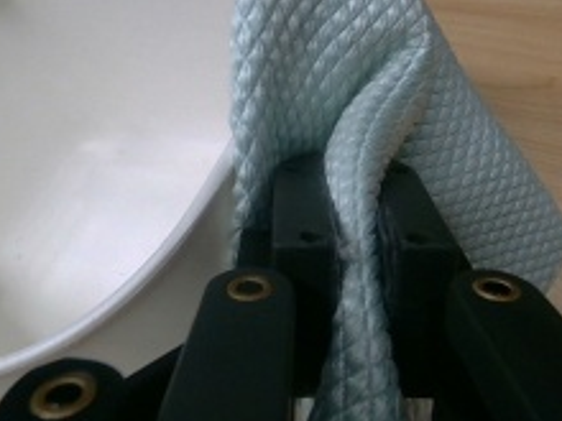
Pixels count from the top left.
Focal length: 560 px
Of pixel (x=116, y=1) and the pale cloth located at (x=358, y=65), the more distant from the viewpoint is pixel (x=116, y=1).
Of pixel (x=8, y=312) and pixel (x=435, y=384), the more distant from the viewpoint is pixel (x=8, y=312).
Of pixel (x=384, y=271) and pixel (x=106, y=230), the more distant from the viewpoint is pixel (x=106, y=230).
Of pixel (x=233, y=276) and pixel (x=192, y=34), the more distant from the viewpoint is pixel (x=192, y=34).
The distance of the pale cloth located at (x=358, y=65) from pixel (x=435, y=384) is about 6.0 centimeters.
Measured in 3D, the distance from pixel (x=233, y=276) to pixel (x=384, y=271) is 2.4 centimeters.
